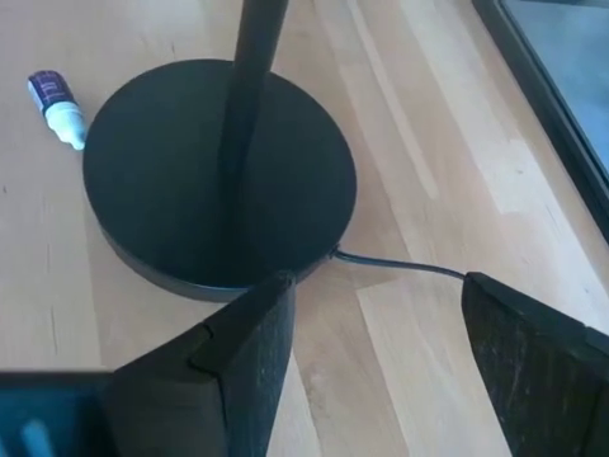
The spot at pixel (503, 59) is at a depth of 40 cm.
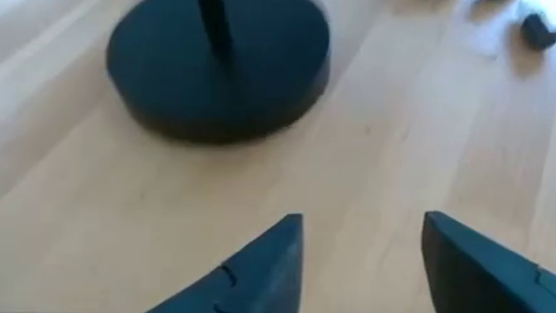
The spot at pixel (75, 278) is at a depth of 23 cm.
